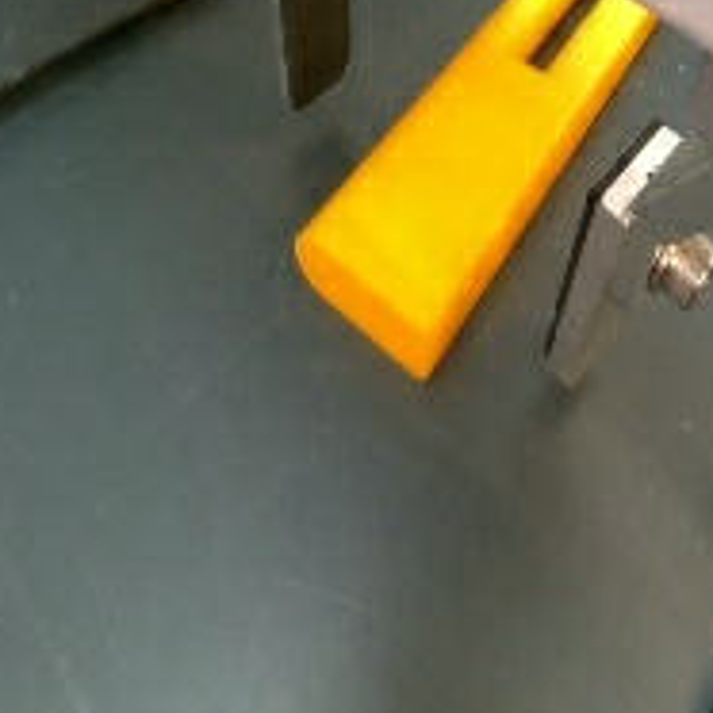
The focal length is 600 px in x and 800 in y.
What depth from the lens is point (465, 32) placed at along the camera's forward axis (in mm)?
196

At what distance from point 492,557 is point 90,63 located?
0.165m

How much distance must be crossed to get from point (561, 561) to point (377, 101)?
0.114m

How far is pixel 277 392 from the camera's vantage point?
139 millimetres

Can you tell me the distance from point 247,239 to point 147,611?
0.238 feet

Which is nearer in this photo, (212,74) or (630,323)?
(630,323)

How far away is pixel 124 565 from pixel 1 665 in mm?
24

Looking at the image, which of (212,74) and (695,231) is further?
(212,74)

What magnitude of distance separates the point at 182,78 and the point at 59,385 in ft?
0.279

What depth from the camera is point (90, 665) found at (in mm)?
115

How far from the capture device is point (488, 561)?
12.1 centimetres

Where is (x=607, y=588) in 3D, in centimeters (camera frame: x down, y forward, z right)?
(3.5, 11.8, 5.0)

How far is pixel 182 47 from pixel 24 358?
93mm

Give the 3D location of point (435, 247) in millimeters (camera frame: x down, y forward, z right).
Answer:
(-19, 136, 18)

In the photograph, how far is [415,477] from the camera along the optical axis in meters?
0.129

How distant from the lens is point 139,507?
0.420 feet

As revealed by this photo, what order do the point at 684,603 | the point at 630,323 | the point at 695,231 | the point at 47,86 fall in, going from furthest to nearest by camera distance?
the point at 47,86 > the point at 630,323 > the point at 684,603 > the point at 695,231

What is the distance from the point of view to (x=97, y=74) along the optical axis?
0.189m

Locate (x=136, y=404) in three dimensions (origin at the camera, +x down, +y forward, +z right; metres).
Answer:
(0.008, 0.139, -0.049)

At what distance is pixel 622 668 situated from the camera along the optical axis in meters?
0.112

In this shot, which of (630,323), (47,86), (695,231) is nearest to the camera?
(695,231)

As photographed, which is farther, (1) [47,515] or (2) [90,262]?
(2) [90,262]

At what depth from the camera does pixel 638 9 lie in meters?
0.176
